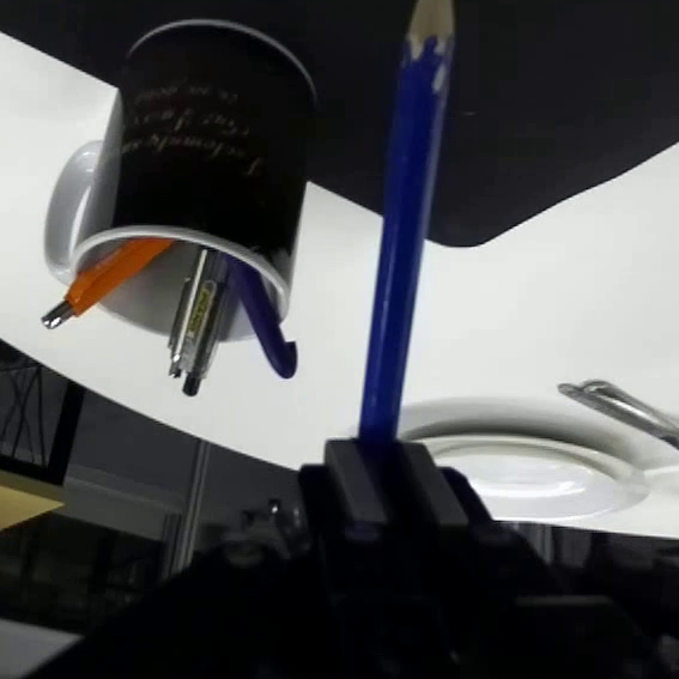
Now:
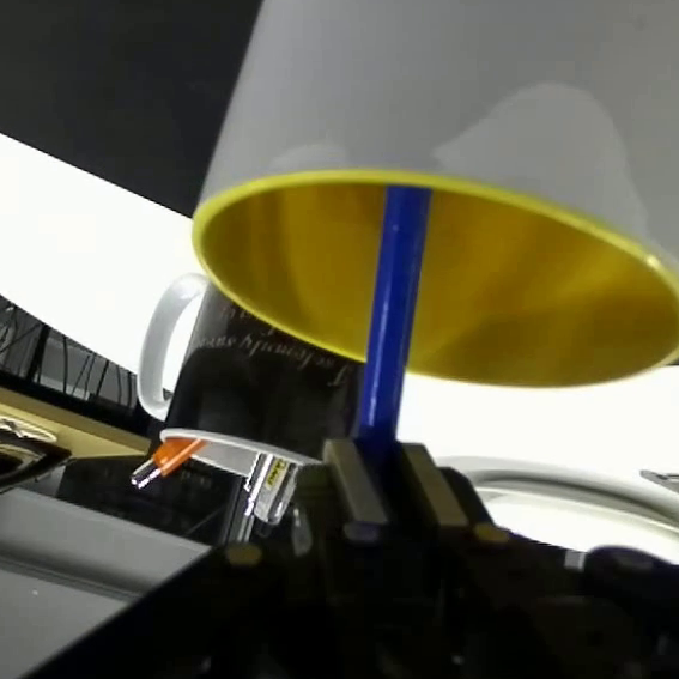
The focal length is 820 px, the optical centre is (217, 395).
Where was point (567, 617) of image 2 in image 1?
on the gripper
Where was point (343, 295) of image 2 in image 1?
out of view
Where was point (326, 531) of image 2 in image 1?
on the gripper
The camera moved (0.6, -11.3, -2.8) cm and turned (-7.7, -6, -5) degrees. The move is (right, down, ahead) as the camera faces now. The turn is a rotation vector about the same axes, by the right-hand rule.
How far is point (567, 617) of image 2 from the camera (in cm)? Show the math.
Match in image 1: it moves with the camera, so can't triangulate
Depth by eye ≈ 9.8 cm
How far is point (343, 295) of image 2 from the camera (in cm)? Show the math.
Match in image 1: out of view, so can't triangulate
Depth by eye ≈ 17.7 cm
